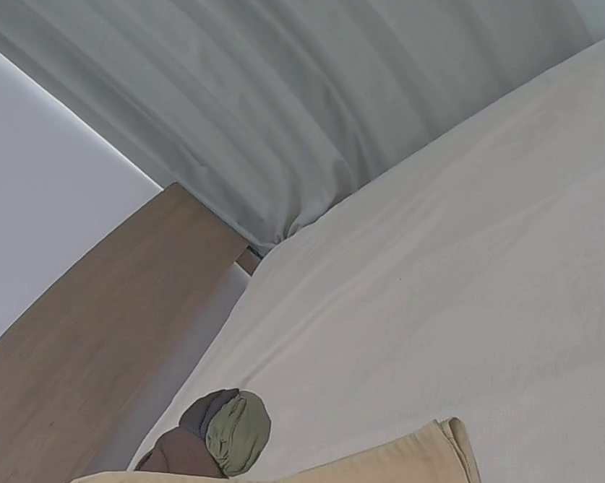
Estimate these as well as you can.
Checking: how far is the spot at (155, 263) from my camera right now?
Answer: It's about 48.3 inches away.
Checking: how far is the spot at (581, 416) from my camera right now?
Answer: It's about 7.6 inches away.
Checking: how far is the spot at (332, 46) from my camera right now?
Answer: It's about 43.2 inches away.
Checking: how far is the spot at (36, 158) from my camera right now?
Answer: It's about 48.4 inches away.
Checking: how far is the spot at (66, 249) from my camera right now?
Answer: It's about 44.2 inches away.
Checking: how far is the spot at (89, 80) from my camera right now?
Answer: It's about 52.4 inches away.
